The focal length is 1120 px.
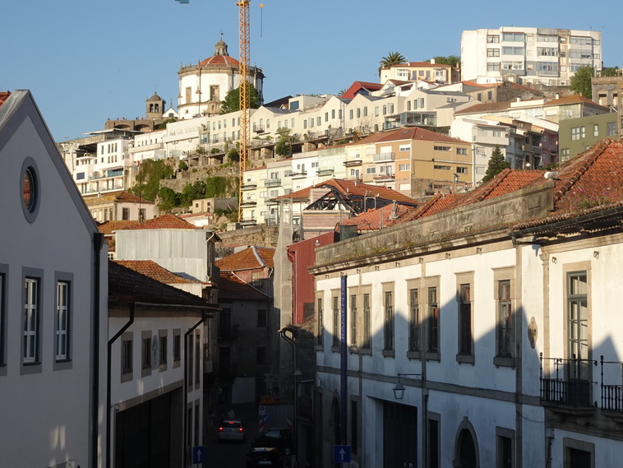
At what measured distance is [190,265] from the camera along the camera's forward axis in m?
51.0

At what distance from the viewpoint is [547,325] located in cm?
2335

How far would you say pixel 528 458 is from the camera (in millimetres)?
23803

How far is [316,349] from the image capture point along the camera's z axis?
4441 centimetres

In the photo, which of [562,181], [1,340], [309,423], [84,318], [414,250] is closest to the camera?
[1,340]

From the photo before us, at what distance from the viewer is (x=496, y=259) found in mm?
25982

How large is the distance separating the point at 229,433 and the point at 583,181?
35.2m

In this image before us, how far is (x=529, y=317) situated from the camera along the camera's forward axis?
2409 centimetres

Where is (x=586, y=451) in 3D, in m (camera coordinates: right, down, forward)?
(5.26, 4.15, 21.27)

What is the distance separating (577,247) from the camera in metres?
21.9

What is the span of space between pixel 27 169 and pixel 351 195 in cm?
5258

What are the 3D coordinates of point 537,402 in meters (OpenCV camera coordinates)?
(4.76, 3.54, 23.41)

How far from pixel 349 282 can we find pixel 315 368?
6.82m

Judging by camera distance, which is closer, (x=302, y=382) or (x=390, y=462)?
(x=390, y=462)

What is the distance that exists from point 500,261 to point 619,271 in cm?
570

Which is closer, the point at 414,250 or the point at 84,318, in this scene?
the point at 84,318

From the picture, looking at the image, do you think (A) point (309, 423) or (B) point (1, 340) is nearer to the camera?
(B) point (1, 340)

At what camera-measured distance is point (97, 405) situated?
22657 millimetres

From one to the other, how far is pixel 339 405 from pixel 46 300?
2217 centimetres

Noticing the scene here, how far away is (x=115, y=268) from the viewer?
30151 mm

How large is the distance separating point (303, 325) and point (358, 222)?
7.06 m

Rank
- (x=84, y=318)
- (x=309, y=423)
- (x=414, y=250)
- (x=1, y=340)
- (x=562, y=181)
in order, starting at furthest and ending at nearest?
1. (x=309, y=423)
2. (x=414, y=250)
3. (x=562, y=181)
4. (x=84, y=318)
5. (x=1, y=340)

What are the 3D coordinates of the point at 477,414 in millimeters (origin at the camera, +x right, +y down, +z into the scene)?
(4016, 4386, 27061)
